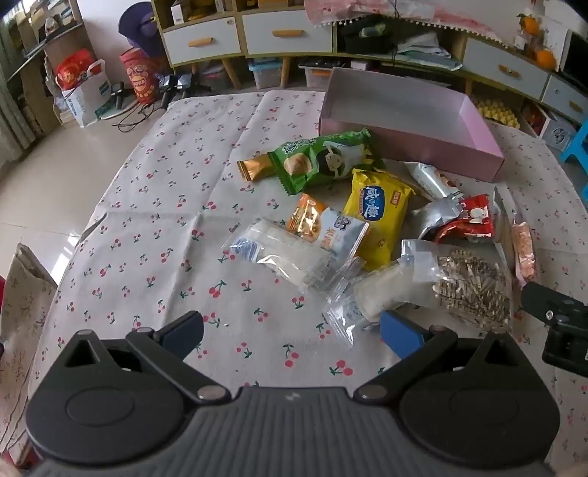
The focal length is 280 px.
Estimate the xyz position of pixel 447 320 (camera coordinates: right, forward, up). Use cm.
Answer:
(13.6, 20.5, -6.2)

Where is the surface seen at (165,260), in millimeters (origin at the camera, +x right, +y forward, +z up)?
(-130, 261, -12)

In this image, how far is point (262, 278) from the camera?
242mm

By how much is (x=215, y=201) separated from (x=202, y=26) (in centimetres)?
107.3

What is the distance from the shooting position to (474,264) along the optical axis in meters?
0.195

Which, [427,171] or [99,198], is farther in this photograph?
[99,198]

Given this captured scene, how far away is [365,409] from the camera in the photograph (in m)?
0.053

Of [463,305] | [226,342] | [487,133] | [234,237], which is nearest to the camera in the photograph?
[463,305]

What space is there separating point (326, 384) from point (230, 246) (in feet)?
0.512

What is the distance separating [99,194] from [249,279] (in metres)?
1.007

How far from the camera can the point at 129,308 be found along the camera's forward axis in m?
0.234

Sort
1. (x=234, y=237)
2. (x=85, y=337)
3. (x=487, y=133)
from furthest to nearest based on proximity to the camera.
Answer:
(x=487, y=133) → (x=234, y=237) → (x=85, y=337)

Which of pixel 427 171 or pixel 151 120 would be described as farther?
pixel 151 120

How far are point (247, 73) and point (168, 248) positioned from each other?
1.199 metres

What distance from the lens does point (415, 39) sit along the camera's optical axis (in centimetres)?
78.0

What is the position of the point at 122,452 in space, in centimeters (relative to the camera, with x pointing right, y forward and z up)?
(-3.2, 3.3, -3.9)

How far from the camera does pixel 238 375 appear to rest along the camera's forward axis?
0.649 feet

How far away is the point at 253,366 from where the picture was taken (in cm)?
20.1

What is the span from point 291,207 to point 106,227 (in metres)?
0.240

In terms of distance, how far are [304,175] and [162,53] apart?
4.281ft

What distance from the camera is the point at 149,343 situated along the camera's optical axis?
0.081m

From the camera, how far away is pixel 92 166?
1002mm

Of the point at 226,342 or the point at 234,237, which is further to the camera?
the point at 234,237
